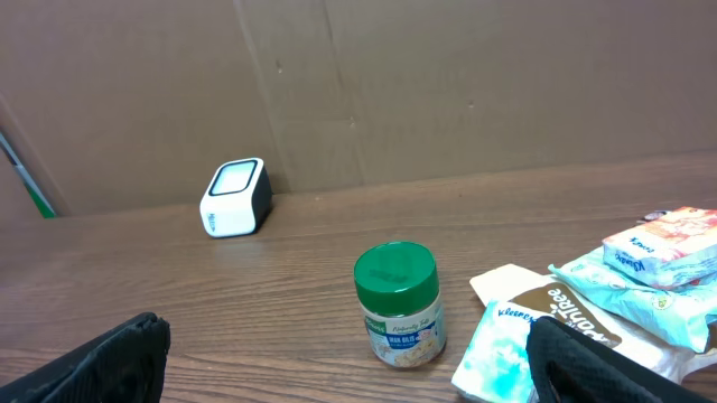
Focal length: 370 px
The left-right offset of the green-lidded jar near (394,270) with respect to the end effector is three centimetres to the right.
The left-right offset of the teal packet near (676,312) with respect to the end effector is nineteen centimetres to the right.
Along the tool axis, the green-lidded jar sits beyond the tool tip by sixteen centimetres.
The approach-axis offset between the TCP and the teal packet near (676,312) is ten centimetres.
